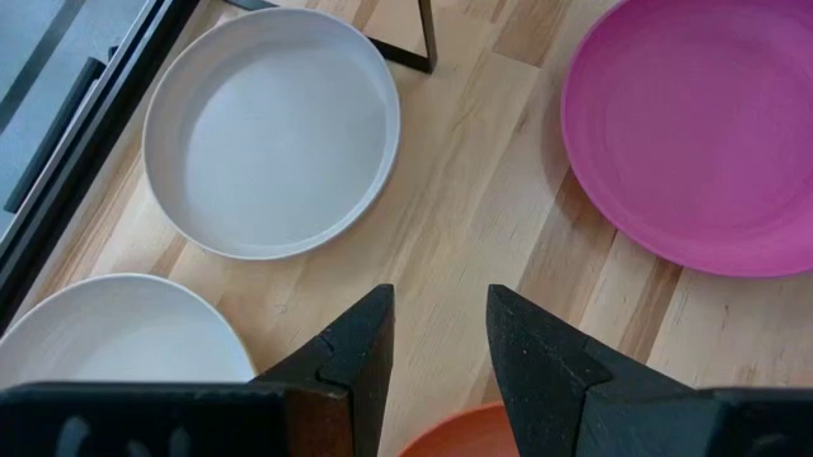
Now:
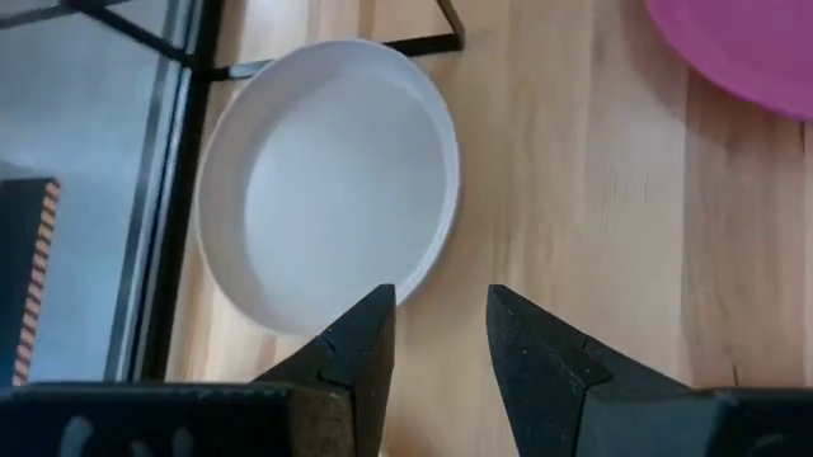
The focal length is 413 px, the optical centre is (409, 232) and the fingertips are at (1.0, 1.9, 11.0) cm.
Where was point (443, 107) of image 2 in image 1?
[398, 112]
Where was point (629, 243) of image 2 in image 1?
[487, 267]
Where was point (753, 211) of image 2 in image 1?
[569, 274]
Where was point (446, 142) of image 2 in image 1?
[389, 141]
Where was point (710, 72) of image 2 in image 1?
[580, 178]
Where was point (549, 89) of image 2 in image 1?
[479, 133]
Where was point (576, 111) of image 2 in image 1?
[490, 158]
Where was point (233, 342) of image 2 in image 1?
[140, 235]
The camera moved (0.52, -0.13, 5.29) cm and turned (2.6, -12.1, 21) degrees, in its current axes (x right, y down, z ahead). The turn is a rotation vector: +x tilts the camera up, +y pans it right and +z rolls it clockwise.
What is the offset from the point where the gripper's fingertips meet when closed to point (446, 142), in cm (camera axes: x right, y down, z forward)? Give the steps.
Match in image 1: (389, 141)
Lens distortion: small
With the camera's turn undone = (389, 141) rotated by (-2.6, 12.1, -21) degrees = (447, 157)
Shift in y = 157 - 142 = 15 px
Pixels from centre = 157 - 232 = -75 px
Depth = (focal length * move down - pixels from centre * move ahead) / shift = (413 * (-0.13) - (-75) * 5.29) / 15 = (-53.69 - (-396.75)) / 15 = 343.06 / 15 = 22.9 cm
Right of the camera = (x - centre x) * depth / focal length = (446 - 409) * 22.9 / 413 = 2.1 cm
Down from the camera = (y - centre y) * depth / focal length = (142 - 232) * 22.9 / 413 = -5.0 cm
Offset = (right, down, depth) - fingertips = (2.1, -5.0, 22.9) - (1.0, 1.9, 11.0) = (1.1, -6.9, 11.9) cm
If I closed now, would that point be between the fingertips? no
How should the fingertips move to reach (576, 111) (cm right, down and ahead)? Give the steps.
Match in image 1: (490, 158)
Lens distortion: small
With the camera's turn undone = (490, 158) rotated by (-2.6, 12.1, -21) degrees = (552, 132)
Shift in x = 552 - 576 = -24 px
Pixels from centre = 552 - 409 = 143 px
Depth = (focal length * move right - pixels from centre * move ahead) / shift = (413 * 0.52 - 143 * 5.29) / (-24) = (214.76 - 756.47) / (-24) = -541.71 / (-24) = 22.6 cm
Right of the camera = (x - centre x) * depth / focal length = (576 - 409) * 22.6 / 413 = 9.1 cm
Down from the camera = (y - centre y) * depth / focal length = (111 - 232) * 22.6 / 413 = -6.6 cm
Offset = (right, down, depth) - fingertips = (9.1, -6.6, 22.6) - (1.0, 1.9, 11.0) = (8.1, -8.5, 11.6) cm
If I closed now, would that point be between the fingertips? no
